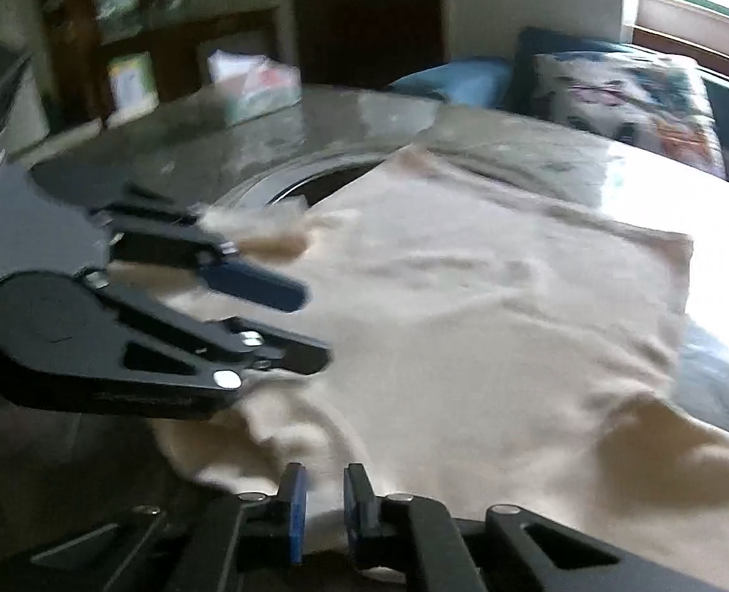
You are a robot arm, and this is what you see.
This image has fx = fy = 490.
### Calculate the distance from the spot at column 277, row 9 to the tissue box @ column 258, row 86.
Around 2.16 m.

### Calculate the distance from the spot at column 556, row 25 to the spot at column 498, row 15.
Around 0.25 m.

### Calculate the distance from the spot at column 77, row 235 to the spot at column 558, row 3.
Around 2.09 m.

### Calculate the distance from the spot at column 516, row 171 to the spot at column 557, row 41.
Around 1.56 m.

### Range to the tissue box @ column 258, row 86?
Its depth is about 0.62 m.

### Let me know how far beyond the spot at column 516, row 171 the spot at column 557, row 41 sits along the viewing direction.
The spot at column 557, row 41 sits 1.14 m further back.

